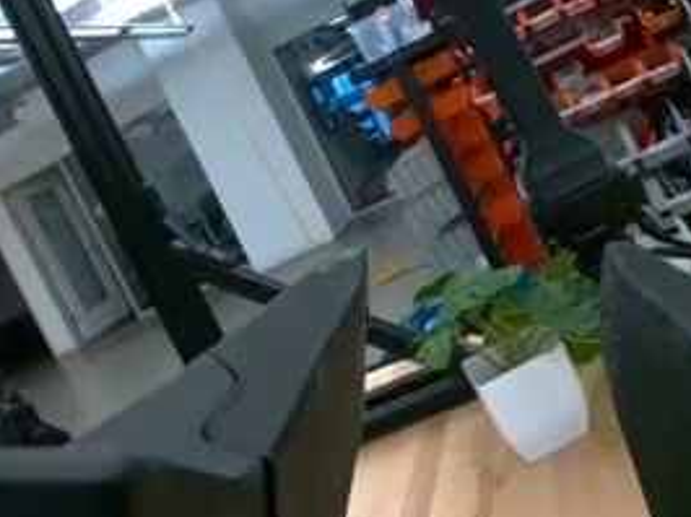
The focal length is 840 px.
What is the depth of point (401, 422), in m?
0.754
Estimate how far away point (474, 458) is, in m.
0.635
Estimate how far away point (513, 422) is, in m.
0.569
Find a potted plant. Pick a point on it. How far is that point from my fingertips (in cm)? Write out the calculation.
Where the fingertips would meet: at (478, 279), depth ≈ 10.9 cm
Potted plant: at (523, 313), depth ≈ 57.8 cm
Forward = object depth − fingertip depth = 57.8 − 10.9 = 46.9 cm
Right of the fingertips ≈ 7.7 cm
Down from the fingertips ≈ 10.3 cm
Distance = √(forward² + right² + down²) = √(46.9² + 7.7² + 10.3²) = 48.6 cm
